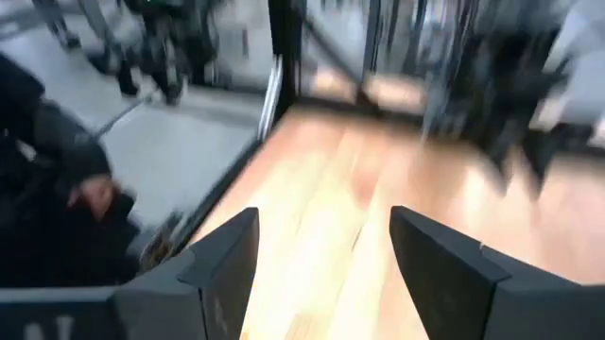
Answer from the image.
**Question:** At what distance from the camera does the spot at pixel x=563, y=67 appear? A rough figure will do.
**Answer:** 33 centimeters

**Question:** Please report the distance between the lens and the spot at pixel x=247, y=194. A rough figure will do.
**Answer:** 52 centimeters

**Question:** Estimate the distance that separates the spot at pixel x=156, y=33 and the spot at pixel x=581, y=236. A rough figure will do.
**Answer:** 75 centimeters

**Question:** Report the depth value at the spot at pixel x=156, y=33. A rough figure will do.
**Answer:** 55 centimeters

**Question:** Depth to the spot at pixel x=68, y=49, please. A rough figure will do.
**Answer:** 265 centimeters

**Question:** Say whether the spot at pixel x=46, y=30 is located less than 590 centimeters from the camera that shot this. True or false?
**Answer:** true

